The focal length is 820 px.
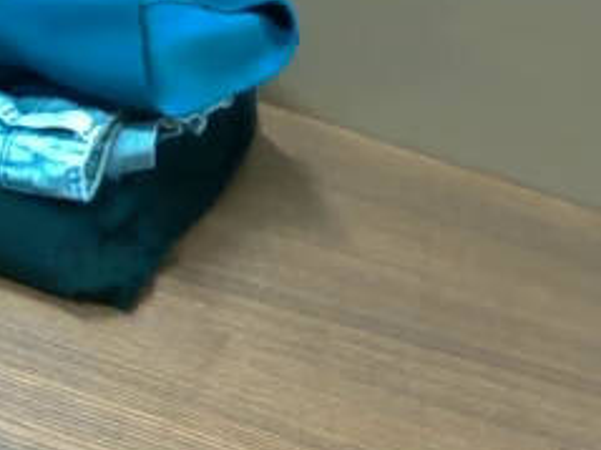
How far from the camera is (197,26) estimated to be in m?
0.415

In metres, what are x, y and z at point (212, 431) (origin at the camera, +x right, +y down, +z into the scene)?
(-0.035, 0.084, 0.336)

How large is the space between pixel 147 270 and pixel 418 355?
0.464 feet

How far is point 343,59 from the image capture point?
60.3 cm

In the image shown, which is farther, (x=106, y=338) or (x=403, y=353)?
(x=403, y=353)

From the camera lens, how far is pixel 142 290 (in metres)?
0.402

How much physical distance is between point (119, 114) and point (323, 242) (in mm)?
146

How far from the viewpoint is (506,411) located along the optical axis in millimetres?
389

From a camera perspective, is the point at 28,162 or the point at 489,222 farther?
the point at 489,222

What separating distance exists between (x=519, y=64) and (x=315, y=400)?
1.058ft

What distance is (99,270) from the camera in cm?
37.7

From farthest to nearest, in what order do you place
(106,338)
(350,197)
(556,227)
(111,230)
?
(556,227)
(350,197)
(111,230)
(106,338)

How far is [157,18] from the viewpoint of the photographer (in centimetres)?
40.5

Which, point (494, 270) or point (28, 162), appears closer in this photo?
point (28, 162)

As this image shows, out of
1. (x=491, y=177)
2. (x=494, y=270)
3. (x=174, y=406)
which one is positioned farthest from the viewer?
(x=491, y=177)

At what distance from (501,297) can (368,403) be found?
0.142 metres

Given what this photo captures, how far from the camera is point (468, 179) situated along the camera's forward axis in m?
0.605

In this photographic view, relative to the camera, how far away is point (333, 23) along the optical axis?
23.31 inches

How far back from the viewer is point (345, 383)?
0.380 m

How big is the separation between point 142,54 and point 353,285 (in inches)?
6.62

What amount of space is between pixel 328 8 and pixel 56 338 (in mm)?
332

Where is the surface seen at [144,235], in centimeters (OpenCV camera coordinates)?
(-7.5, 0.5, 40.3)

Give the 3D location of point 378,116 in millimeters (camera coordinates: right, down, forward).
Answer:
(60, -82, 619)
